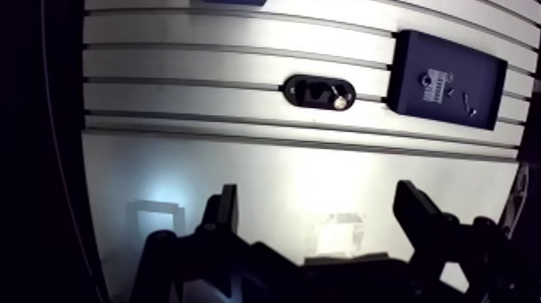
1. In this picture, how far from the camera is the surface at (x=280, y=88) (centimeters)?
roughly 46.1 cm
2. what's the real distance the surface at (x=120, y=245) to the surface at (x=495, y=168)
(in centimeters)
roughly 70.1 cm
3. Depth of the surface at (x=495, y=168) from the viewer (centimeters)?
roughly 51.7 cm
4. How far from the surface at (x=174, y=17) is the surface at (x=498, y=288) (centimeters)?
roughly 44.5 cm
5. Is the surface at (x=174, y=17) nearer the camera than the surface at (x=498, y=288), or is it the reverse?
the surface at (x=498, y=288)
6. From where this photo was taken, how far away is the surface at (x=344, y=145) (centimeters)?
roughly 48.9 cm
